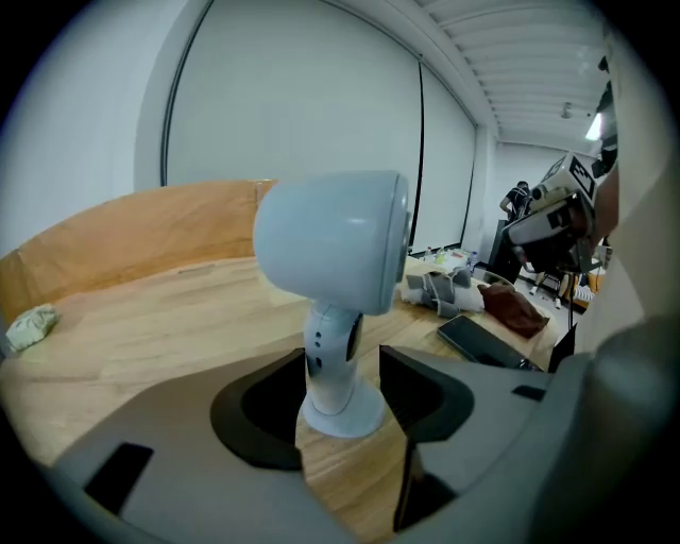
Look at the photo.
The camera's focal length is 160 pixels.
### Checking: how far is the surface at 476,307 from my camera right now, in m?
about 0.238 metres

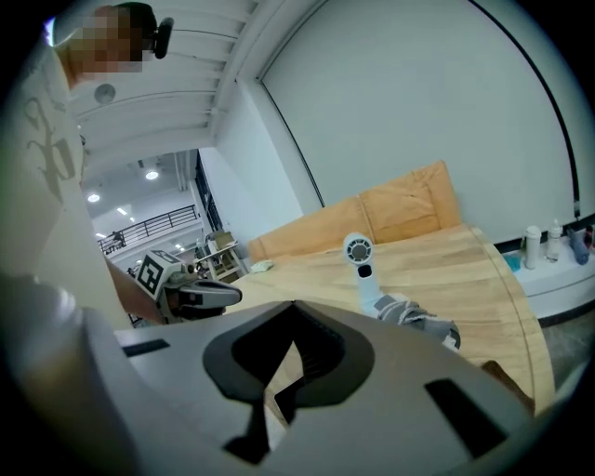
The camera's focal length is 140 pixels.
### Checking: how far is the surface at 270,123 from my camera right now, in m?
about 1.009 metres

